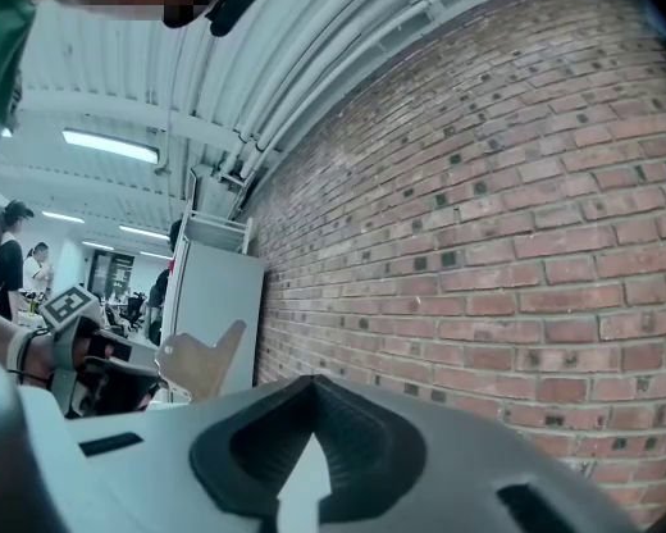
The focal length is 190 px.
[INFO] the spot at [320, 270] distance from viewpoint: 0.87 metres
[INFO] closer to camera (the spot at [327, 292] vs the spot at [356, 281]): The spot at [356, 281]
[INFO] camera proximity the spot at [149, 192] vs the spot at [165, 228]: The spot at [149, 192]
